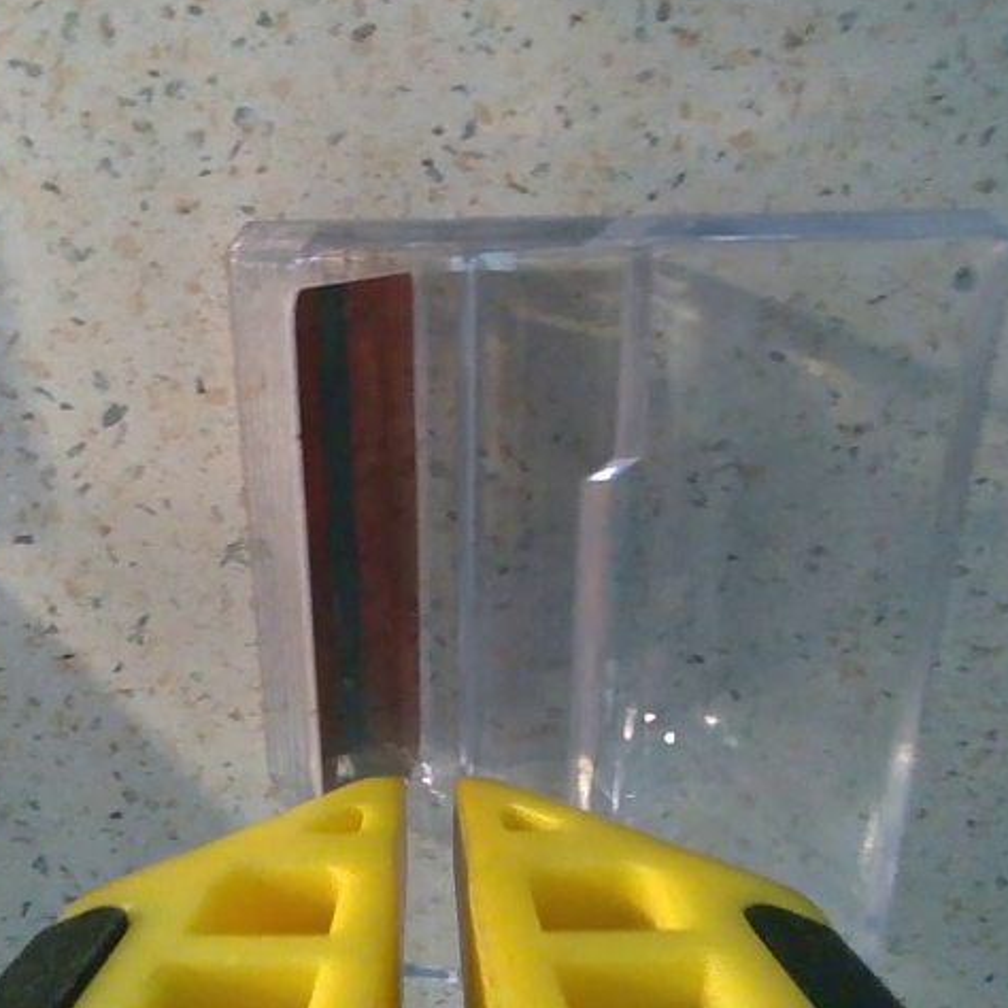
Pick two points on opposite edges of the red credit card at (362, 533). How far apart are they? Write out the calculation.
True size ≈ 1.8 cm
Edges: (310, 534), (416, 532)
Apparent size = sqrt((416 - 310)^2 + (534 - 532)^2) = 106 px
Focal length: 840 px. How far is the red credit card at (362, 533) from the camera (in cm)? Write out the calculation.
Distance = focal length * true size / apparent size = 840 * 1.8 / 106 = 14.3 cm
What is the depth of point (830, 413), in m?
0.143
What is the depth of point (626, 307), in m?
0.136
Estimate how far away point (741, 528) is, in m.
0.148
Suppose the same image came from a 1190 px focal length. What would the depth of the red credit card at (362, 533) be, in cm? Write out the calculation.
Distance = focal length * true size / apparent size = 1190 * 1.8 / 106 = 20.2 cm
